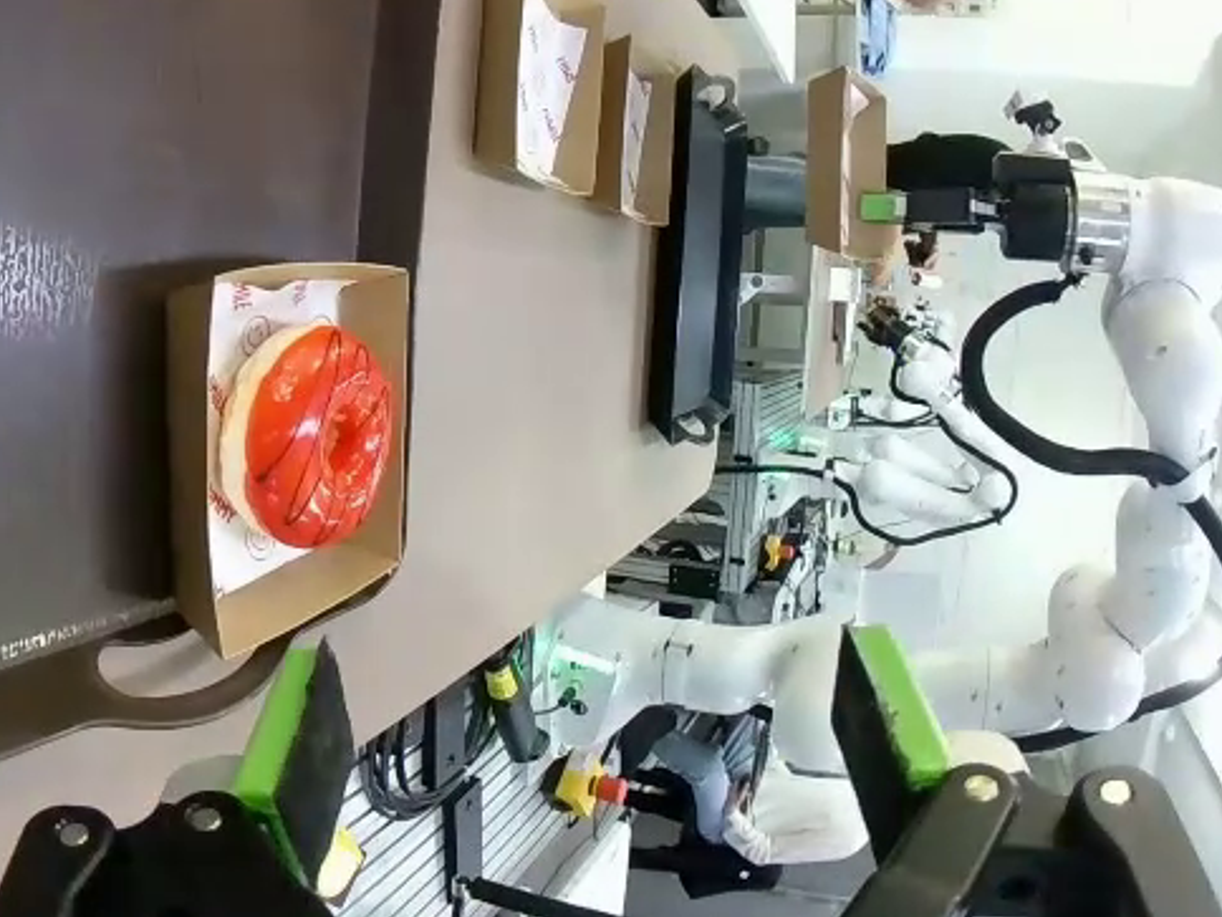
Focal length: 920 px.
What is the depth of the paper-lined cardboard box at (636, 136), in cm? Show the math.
Physical span ~ 15.4 cm
Edge pixels: (630, 216), (643, 50)
Apparent span = sqrt((643 - 630)**2 + (216 - 50)**2) = 167 px
Distance from the camera = focal length * physical span / apparent span = 920 * 15.4 / 167 = 84.8 cm
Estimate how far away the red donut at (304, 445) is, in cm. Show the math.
Physical span ~ 8.7 cm
Edge pixels: (280, 538), (332, 327)
Apparent span = sqrt((332 - 280)**2 + (538 - 327)**2) = 217 px
Distance from the camera = focal length * physical span / apparent span = 920 * 8.7 / 217 = 36.9 cm
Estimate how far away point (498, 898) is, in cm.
73.4
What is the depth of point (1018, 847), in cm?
8.5
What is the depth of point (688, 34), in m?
0.927
